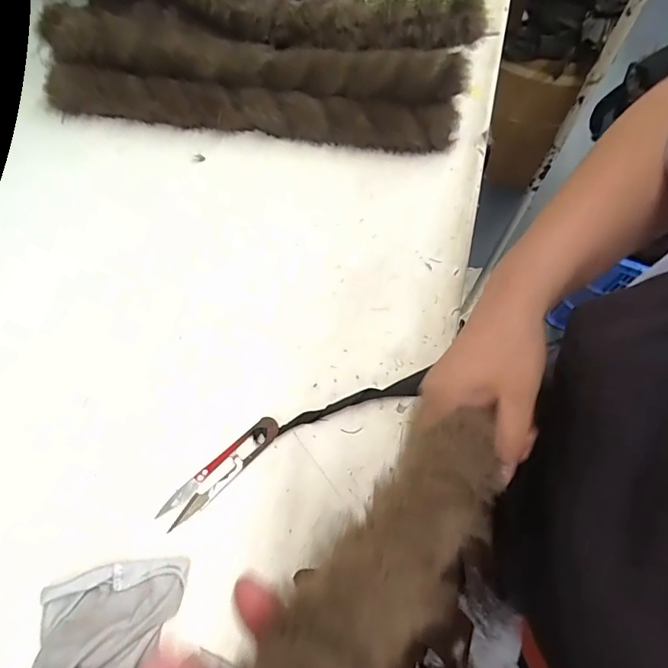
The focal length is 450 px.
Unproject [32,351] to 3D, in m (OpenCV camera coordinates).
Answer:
(-0.290, 0.017, 0.433)

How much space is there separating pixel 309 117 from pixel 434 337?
0.246 metres

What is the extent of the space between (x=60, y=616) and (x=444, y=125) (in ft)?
1.604

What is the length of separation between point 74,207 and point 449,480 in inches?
17.50

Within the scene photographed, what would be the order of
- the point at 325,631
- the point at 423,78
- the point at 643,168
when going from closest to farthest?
the point at 325,631
the point at 643,168
the point at 423,78

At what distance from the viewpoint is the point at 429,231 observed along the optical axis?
409 mm

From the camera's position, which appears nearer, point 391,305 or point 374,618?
point 374,618

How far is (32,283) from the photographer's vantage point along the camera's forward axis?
441 millimetres

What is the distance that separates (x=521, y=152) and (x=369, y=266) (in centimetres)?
113.8

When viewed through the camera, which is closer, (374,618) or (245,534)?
(374,618)

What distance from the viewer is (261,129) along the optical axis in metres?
0.455

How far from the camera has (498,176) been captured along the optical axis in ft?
4.609

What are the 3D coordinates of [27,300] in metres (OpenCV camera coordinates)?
(-0.300, -0.032, 0.439)

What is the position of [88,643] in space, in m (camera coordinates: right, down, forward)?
(-0.143, 0.180, 0.261)

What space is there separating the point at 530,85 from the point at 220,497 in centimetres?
120.5

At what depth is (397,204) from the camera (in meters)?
0.423

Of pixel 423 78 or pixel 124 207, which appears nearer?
pixel 423 78

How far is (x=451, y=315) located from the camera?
1.222ft

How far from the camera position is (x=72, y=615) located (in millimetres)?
274

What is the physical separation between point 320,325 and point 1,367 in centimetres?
30.7

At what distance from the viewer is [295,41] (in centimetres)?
45.2

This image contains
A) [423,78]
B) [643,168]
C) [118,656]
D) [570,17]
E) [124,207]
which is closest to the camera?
[118,656]

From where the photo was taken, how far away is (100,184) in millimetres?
454
